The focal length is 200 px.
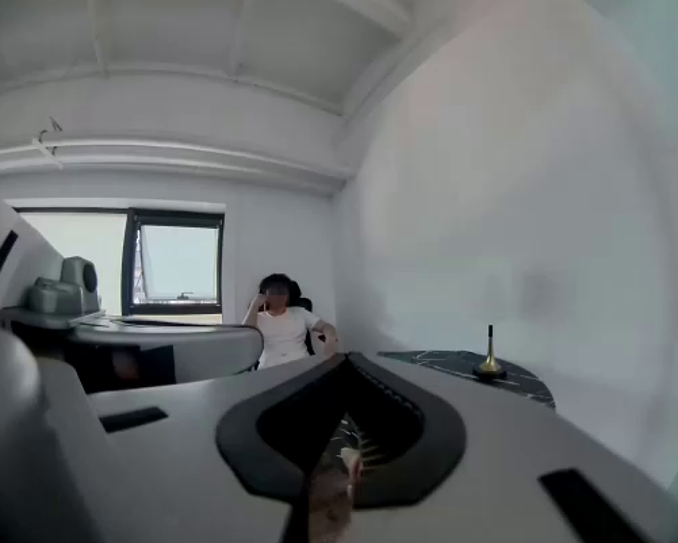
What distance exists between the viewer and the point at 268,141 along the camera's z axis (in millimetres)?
1657

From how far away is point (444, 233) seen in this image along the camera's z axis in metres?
0.961

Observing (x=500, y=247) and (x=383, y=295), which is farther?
(x=383, y=295)

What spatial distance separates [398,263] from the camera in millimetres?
1259

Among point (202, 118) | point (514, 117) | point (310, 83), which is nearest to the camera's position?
point (514, 117)

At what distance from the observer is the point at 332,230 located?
2049 mm

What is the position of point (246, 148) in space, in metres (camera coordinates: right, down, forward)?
(-0.642, -0.828, 1.202)

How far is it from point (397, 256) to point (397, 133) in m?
0.859

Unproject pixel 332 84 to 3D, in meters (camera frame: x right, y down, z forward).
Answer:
(-0.109, -2.084, 1.776)

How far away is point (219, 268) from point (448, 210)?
71.15 inches

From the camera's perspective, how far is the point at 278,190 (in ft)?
5.965

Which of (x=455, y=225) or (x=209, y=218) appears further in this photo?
(x=209, y=218)

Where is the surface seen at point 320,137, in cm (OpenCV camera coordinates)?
(-22.0, -142.6, 192.7)

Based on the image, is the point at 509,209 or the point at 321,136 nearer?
the point at 509,209

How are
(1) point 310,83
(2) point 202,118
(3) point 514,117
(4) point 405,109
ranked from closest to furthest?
(3) point 514,117 → (4) point 405,109 → (2) point 202,118 → (1) point 310,83

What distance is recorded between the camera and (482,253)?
79.0cm

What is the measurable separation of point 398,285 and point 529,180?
0.904m

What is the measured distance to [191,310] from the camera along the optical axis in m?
1.682

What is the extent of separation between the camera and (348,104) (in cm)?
184.5

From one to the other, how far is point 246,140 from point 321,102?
1053mm

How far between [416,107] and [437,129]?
0.925 feet

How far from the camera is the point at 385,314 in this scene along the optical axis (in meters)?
1.388

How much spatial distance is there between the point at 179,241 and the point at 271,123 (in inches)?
56.01
